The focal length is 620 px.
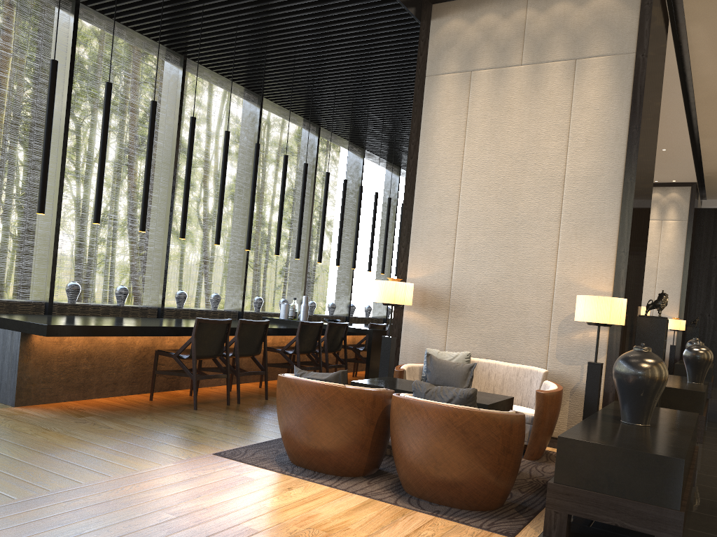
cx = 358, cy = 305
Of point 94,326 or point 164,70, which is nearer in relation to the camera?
point 94,326

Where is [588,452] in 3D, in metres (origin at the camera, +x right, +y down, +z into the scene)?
(1.14, 0.73, 3.08)

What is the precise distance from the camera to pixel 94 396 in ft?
18.5

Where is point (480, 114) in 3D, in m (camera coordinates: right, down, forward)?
(1.15, -1.79, 5.82)

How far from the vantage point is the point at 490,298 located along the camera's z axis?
18.7 feet

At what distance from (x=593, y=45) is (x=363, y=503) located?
433 centimetres

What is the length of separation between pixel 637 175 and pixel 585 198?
44 centimetres

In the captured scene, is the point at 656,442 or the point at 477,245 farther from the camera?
the point at 477,245

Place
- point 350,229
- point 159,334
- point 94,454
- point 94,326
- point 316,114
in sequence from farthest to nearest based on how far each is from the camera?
point 350,229
point 316,114
point 159,334
point 94,326
point 94,454

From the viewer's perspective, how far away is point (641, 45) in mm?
5131

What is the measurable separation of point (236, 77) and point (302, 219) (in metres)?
2.13

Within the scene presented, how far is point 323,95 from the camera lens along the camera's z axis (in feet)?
28.5

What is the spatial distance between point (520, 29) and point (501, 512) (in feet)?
14.3

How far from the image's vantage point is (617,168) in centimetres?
519

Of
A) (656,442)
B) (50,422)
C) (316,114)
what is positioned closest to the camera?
(656,442)

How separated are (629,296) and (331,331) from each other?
3.45 m

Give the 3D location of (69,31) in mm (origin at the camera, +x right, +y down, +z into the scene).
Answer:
(-3005, -2848, 6449)

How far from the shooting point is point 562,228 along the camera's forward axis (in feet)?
17.7

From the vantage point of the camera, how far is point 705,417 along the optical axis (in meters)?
6.37

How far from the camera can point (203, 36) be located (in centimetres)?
705

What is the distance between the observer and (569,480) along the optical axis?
312 cm

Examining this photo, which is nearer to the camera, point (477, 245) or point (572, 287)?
point (572, 287)

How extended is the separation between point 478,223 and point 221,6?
11.1 feet
